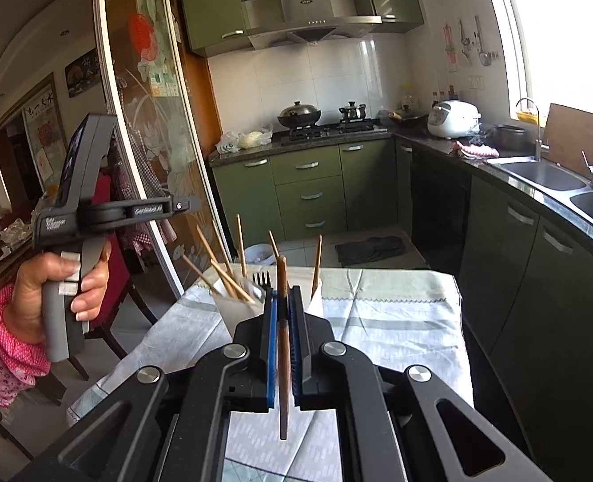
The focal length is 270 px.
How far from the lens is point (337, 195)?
1.880 m

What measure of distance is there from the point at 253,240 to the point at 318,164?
2.441ft

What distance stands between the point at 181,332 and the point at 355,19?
1.946 metres

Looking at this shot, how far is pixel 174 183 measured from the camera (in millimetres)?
1234

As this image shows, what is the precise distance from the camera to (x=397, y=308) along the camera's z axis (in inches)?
18.59

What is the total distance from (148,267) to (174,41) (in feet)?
5.917

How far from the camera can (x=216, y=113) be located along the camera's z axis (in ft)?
6.620

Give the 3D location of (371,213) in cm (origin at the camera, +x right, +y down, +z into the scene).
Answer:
(55.0, -20.2, 195.9)

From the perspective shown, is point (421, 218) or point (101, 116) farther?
point (421, 218)

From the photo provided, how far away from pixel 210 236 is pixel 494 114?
194.0 centimetres

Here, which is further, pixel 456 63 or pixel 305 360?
pixel 456 63

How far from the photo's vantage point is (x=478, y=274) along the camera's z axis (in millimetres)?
965

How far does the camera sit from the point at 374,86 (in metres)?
1.980

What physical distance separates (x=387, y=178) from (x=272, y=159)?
80.8 centimetres

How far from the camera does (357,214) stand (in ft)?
6.429

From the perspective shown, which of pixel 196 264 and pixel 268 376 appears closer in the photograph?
pixel 268 376

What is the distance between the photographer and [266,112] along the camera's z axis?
81.23 inches

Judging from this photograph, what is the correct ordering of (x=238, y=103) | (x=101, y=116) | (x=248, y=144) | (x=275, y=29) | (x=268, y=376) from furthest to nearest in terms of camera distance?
1. (x=238, y=103)
2. (x=248, y=144)
3. (x=275, y=29)
4. (x=101, y=116)
5. (x=268, y=376)

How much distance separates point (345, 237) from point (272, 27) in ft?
5.267

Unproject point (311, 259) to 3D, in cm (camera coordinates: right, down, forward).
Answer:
(10.7, 13.1, 193.0)

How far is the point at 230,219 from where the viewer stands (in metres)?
1.942

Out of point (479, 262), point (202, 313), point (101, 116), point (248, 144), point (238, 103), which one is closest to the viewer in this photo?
point (101, 116)

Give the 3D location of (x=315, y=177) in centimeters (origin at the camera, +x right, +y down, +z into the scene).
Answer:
(12.8, -42.8, 180.7)
